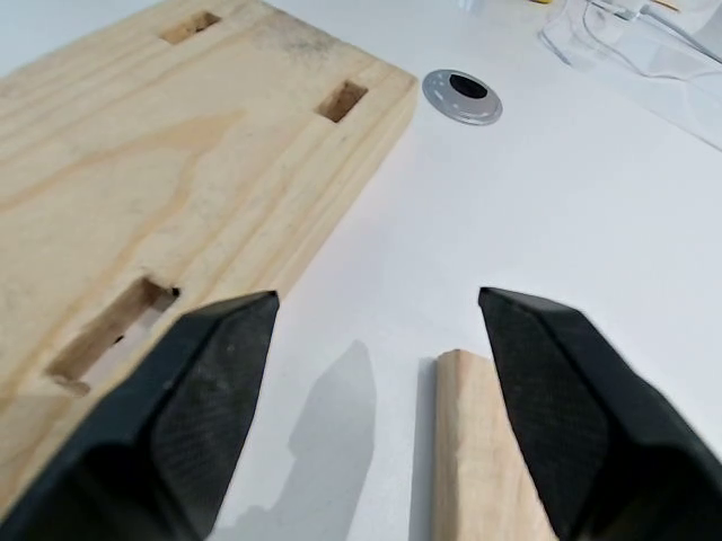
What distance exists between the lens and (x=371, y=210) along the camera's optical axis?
0.175m

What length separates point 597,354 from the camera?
60mm

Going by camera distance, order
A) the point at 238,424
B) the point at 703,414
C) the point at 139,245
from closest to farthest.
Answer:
the point at 238,424 < the point at 139,245 < the point at 703,414

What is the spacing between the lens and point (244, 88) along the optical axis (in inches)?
6.28

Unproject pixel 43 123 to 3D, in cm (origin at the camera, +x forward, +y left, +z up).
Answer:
(12.5, 12.0, 6.0)

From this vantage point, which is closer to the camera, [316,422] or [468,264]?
[316,422]

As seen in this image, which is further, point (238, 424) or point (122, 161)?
point (122, 161)

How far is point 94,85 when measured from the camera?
140mm

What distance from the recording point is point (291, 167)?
14.1cm

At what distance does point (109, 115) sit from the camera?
134 millimetres

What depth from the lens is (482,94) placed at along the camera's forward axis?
0.819 ft

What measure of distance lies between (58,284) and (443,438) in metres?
0.126

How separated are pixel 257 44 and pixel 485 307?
7.07 inches

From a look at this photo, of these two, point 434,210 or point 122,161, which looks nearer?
point 122,161

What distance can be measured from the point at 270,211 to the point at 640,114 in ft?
1.169

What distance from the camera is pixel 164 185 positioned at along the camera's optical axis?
0.404 feet

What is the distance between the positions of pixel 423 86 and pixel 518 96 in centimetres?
8.7

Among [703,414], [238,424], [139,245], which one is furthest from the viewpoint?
[703,414]

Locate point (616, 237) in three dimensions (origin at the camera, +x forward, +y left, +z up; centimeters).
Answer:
(20.8, -15.0, 2.9)

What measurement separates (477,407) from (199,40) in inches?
8.28

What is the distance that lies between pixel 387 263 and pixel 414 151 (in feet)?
0.281

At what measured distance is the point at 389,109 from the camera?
17.7cm

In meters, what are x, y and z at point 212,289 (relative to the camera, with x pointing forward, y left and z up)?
(0.108, 0.049, -0.001)
